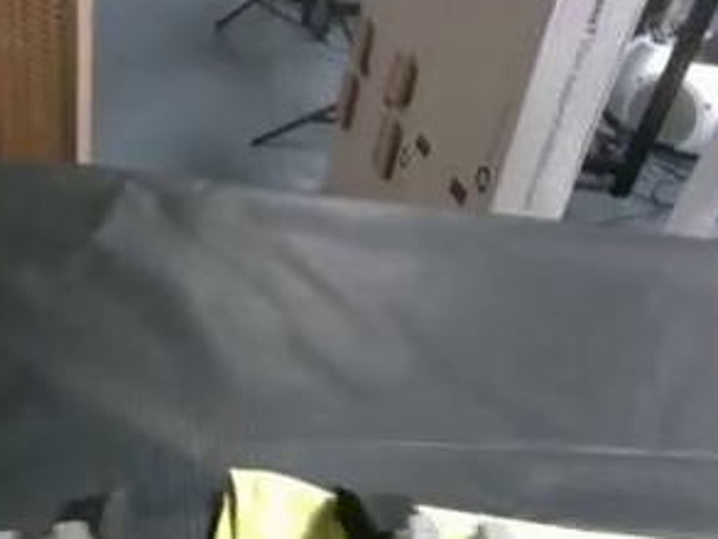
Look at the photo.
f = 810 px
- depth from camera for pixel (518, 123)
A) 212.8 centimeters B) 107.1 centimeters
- B)
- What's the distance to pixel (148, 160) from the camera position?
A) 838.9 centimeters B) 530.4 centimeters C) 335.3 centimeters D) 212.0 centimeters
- D)
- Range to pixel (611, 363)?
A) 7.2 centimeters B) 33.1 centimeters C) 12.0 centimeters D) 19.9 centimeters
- B)
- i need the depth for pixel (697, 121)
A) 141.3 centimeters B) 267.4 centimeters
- B)
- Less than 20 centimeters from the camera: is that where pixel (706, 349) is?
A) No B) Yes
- A)
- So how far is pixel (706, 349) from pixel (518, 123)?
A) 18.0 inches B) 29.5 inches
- B)
